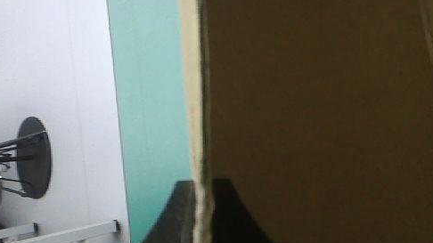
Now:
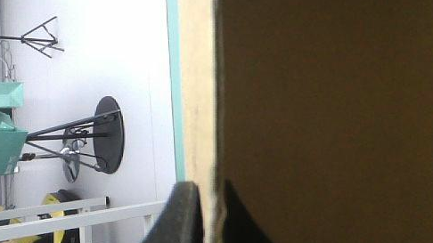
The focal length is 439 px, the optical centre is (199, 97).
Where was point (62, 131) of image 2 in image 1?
out of view
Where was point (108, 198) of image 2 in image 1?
[36, 224]
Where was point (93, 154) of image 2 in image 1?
[17, 179]
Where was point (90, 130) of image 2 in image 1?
[13, 153]
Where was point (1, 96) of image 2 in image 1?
out of view
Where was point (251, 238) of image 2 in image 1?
on the gripper
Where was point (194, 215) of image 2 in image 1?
on the gripper
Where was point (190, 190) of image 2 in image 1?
on the gripper
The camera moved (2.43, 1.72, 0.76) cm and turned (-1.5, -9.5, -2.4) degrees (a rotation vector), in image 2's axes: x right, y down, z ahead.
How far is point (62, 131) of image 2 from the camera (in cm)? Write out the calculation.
Same point in image 1: out of view, so can't triangulate
Depth: about 275.2 cm
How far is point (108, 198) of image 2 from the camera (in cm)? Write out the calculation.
Same point in image 1: (36, 224)
Lens distortion: small
Corrected for the turn = (36, 224) rotated by (1.5, 9.5, 2.4) degrees = (111, 201)
Disparity in x = 111 - 108 = 3 px, too small to triangulate
Depth: about 260.6 cm
